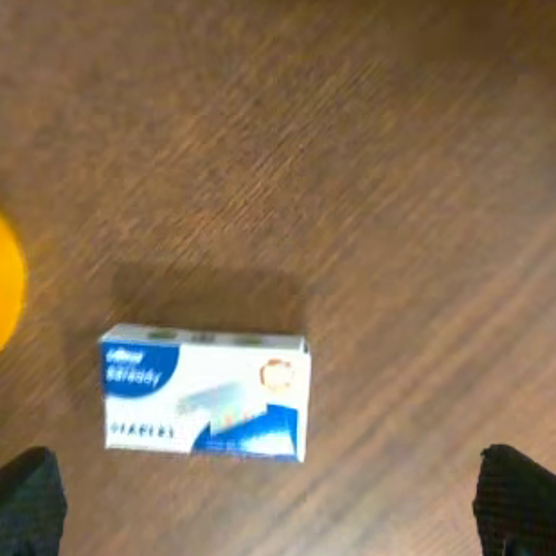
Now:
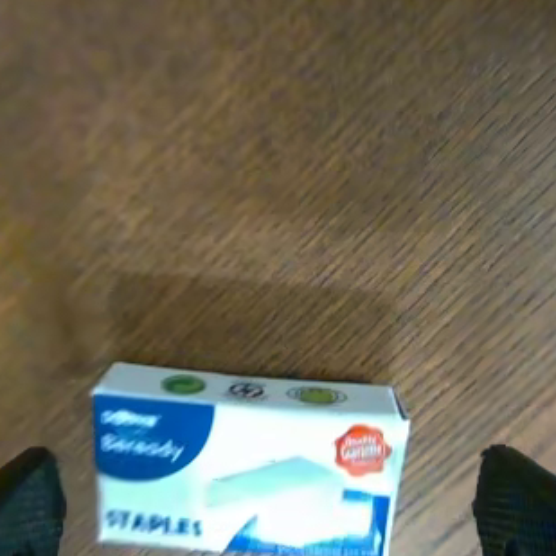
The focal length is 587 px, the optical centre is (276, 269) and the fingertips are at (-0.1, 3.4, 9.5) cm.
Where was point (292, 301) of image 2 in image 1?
[235, 280]
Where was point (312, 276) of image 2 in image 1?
[248, 262]
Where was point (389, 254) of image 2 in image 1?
[300, 246]
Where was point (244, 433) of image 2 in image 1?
[200, 365]
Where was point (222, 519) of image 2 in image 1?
[187, 425]
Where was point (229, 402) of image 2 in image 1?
[190, 344]
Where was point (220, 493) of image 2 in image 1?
[185, 407]
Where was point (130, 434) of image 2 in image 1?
[125, 367]
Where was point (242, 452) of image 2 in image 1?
[198, 378]
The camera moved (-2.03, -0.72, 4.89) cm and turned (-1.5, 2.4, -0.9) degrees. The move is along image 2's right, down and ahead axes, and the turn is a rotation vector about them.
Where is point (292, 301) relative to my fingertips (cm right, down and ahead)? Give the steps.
In image 1: (235, 280)
Lens distortion: small
Corrected for the turn = (235, 280) rotated by (1.5, -2.4, 0.9) degrees = (210, 264)
Disparity in x = 210 - 292 = -82 px
Pixels from centre = 210 - 276 = -66 px
Depth = (focal length * move right - pixels from centre * move ahead) / disparity = (587 * (-2.03) - (-66) * 4.89) / (-82) = (-1191.61 - (-322.74)) / (-82) = -868.87 / (-82) = 10.6 cm
Right of the camera = (x - centre x) * depth / focal length = (292 - 276) * 10.6 / 587 = 0.3 cm
Down from the camera = (y - centre y) * depth / focal length = (301 - 269) * 10.6 / 587 = 0.6 cm
From the fingertips = (right, down, depth) - fingertips = (0.3, 0.6, 10.6) - (-0.1, 3.4, 9.5) = (0.4, -2.8, 1.1) cm
Between the fingers? no
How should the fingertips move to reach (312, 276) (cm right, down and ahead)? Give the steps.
In image 1: (248, 262)
Lens distortion: small
Corrected for the turn = (248, 262) rotated by (1.5, -2.4, 0.9) degrees = (223, 246)
Disparity in x = 223 - 312 = -89 px
Pixels from centre = 223 - 276 = -53 px
Depth = (focal length * move right - pixels from centre * move ahead) / disparity = (587 * (-2.03) - (-53) * 4.89) / (-89) = (-1191.61 - (-259.17)) / (-89) = -932.44 / (-89) = 10.5 cm
Right of the camera = (x - centre x) * depth / focal length = (312 - 276) * 10.5 / 587 = 0.6 cm
Down from the camera = (y - centre y) * depth / focal length = (276 - 269) * 10.5 / 587 = 0.1 cm
From the fingertips = (right, down, depth) - fingertips = (0.6, 0.1, 10.5) - (-0.1, 3.4, 9.5) = (0.7, -3.3, 1.0) cm
Between the fingers? no
